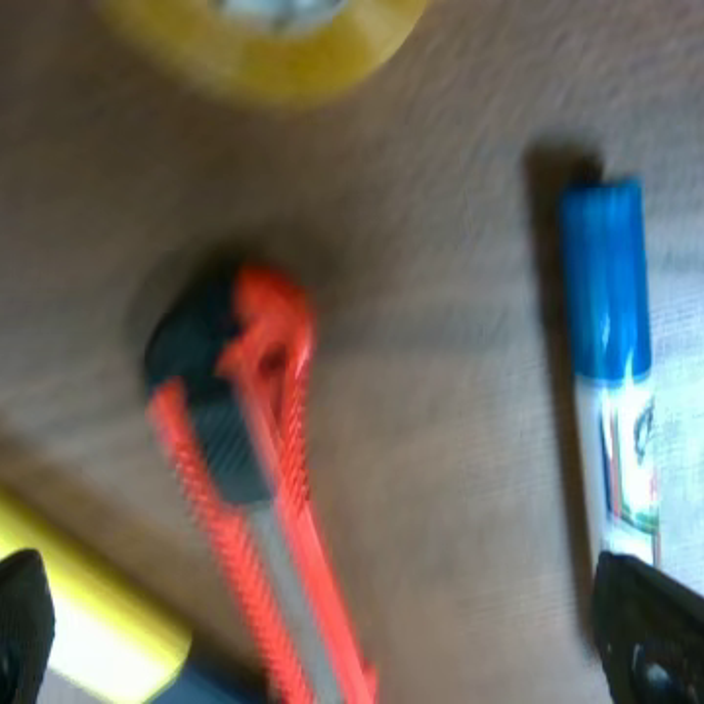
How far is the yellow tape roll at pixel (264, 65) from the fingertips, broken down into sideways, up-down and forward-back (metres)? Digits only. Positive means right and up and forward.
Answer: -0.010, 0.070, 0.040
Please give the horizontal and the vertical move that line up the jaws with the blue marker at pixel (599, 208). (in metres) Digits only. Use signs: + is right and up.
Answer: 0.048, 0.047
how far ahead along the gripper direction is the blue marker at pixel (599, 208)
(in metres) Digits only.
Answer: 0.041
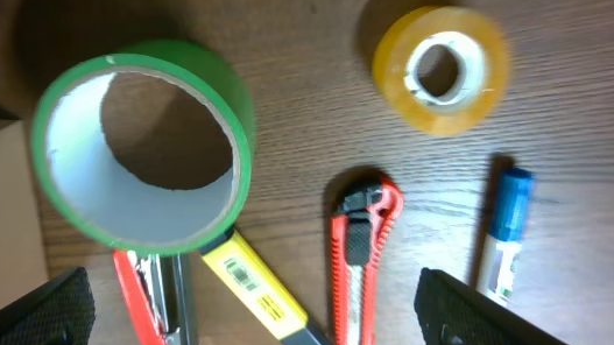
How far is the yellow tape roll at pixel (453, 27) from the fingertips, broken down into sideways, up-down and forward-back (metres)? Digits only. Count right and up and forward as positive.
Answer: 0.082, 0.052, 0.093
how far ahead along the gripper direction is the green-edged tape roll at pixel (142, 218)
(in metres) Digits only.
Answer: 0.079
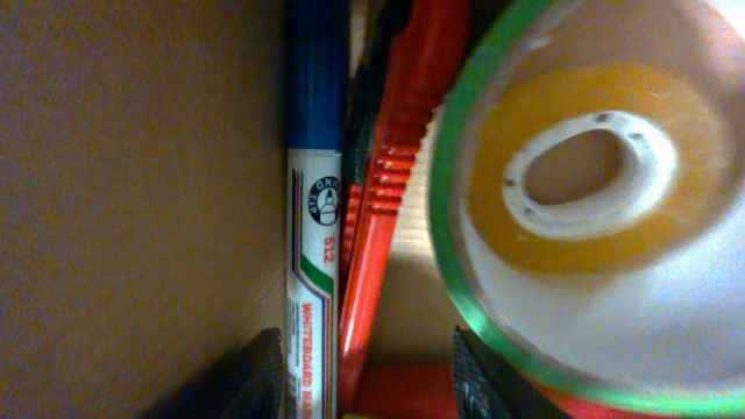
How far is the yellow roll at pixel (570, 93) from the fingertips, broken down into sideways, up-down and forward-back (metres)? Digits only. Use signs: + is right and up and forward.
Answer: 0.054, 0.057, 0.034
